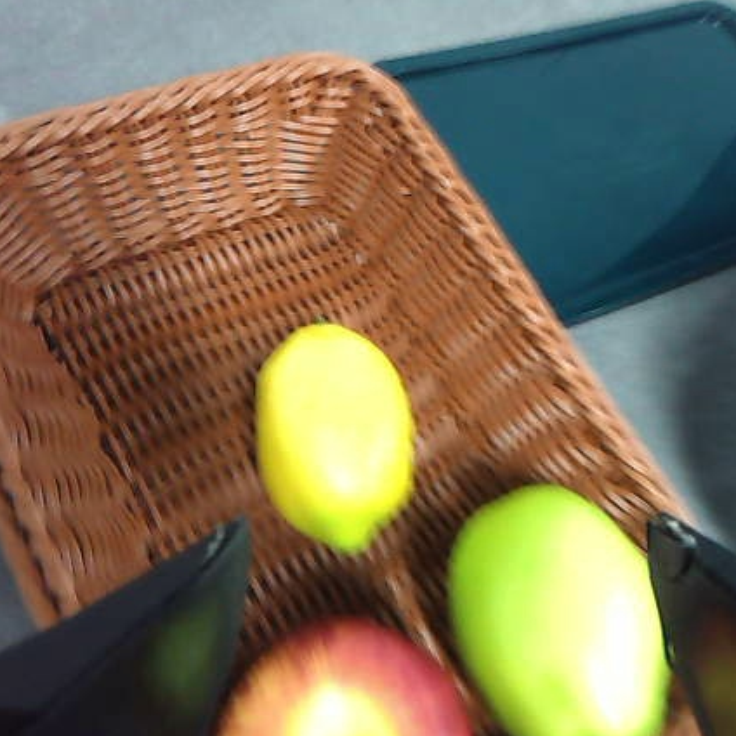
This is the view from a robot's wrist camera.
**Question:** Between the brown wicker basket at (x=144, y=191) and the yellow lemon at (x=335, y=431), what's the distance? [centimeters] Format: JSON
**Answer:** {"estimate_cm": 13.4}

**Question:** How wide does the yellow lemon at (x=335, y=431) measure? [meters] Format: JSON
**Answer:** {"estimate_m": 0.055}

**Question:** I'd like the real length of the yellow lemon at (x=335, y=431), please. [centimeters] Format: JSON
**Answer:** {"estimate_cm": 7.9}

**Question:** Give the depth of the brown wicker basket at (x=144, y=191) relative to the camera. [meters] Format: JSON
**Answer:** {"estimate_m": 0.314}

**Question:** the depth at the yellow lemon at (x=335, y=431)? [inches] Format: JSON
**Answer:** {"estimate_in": 10.4}

